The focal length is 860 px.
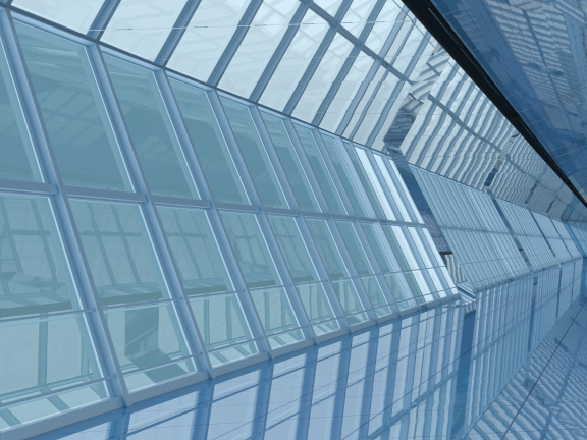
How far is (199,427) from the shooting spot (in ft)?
23.5

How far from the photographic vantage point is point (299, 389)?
887cm

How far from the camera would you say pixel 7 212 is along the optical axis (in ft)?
140

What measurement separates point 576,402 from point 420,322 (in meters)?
11.1

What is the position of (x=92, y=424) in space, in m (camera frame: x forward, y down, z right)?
(8.06, 1.71, -1.76)

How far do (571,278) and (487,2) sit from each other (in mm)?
25448

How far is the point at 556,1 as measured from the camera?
1027cm

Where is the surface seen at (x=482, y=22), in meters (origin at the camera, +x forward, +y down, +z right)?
(10.18, -2.32, 2.26)

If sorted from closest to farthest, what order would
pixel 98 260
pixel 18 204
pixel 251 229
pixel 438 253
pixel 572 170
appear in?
pixel 438 253
pixel 572 170
pixel 251 229
pixel 98 260
pixel 18 204

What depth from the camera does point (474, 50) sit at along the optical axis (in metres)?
11.3

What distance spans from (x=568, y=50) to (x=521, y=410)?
8164 mm

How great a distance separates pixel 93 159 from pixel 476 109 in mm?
26854

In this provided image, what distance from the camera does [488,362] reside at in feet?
30.7

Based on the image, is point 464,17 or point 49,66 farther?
point 49,66

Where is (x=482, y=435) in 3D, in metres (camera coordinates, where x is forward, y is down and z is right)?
(5.56, 1.19, 1.08)

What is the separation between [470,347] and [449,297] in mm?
11601

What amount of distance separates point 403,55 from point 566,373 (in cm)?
506

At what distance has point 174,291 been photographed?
11.2 m

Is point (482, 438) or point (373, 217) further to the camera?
point (373, 217)

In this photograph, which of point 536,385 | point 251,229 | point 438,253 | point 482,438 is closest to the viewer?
point 482,438

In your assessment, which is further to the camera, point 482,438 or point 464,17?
point 464,17

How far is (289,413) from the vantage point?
737 cm

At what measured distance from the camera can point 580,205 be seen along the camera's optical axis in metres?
57.6
